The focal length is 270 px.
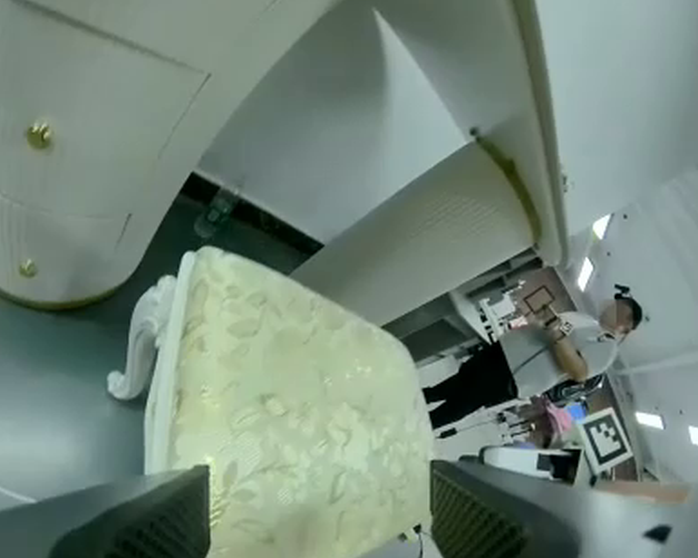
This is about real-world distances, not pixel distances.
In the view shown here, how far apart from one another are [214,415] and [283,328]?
8.7 cm

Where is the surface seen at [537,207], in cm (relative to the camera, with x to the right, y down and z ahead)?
(36.2, -14.8, 48.8)

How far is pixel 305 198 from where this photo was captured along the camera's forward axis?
945 millimetres

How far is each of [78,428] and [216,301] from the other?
1.401 ft

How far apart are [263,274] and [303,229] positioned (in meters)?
0.85

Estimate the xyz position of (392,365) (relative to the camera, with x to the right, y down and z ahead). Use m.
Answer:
(0.053, 0.101, 0.312)

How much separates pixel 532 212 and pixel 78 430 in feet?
3.03

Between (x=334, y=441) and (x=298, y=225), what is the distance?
3.027 ft

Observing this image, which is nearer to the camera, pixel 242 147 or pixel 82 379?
pixel 82 379

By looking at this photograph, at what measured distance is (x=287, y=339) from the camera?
201mm

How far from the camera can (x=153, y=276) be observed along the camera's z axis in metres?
0.57

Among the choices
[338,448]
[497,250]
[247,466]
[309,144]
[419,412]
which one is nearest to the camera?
[247,466]

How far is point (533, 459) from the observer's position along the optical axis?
223 millimetres

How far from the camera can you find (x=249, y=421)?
141 millimetres

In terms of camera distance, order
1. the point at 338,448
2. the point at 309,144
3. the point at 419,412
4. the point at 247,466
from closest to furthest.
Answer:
the point at 247,466, the point at 338,448, the point at 419,412, the point at 309,144

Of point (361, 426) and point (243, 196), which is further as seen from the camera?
point (243, 196)

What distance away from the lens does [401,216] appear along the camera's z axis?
644mm

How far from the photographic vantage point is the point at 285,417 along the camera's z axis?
0.16 metres

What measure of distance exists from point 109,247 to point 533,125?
64.9cm

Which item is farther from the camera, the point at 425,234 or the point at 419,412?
the point at 425,234

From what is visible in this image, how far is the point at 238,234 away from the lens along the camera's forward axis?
2.914ft

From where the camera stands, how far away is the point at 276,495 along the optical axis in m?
0.12

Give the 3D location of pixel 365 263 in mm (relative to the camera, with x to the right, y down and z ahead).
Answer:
(40, -39, 684)
